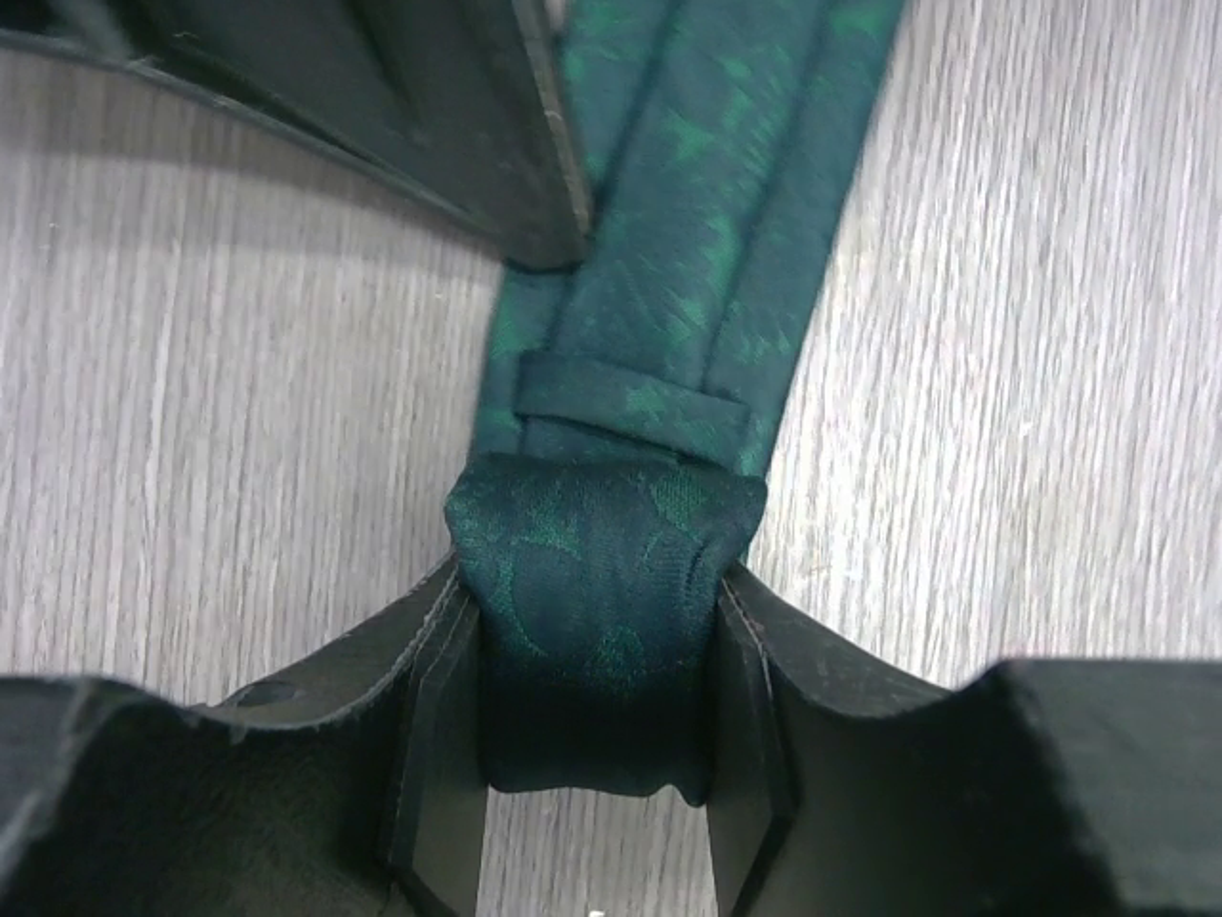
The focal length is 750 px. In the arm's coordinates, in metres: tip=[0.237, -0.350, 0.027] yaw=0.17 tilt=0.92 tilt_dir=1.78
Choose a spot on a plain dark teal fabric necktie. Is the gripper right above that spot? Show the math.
Plain dark teal fabric necktie: pixel (604, 505)
Spot straight below the gripper: (596, 554)
Offset right in the image ≈ 0.003 m
Offset up in the image ≈ 0.011 m
Image right, in the arm's axes = (cos(yaw), sin(yaw)) = (cos(0.17), sin(0.17)) = (0.986, 0.169)
Image up, in the arm's axes = (-sin(yaw), cos(yaw)) = (-0.169, 0.986)
Move = offset right × image right + offset up × image up = 0.003 × (0.986, 0.169) + 0.011 × (-0.169, 0.986) = (0.001, 0.011) m
Goal = tip + move = (0.237, -0.350) + (0.001, 0.011) = (0.238, -0.339) m
Distance to move = √(0.001² + 0.011²) = 0.011 m
Lined up (within 0.02 m)? 0.011 < 0.02, so yes
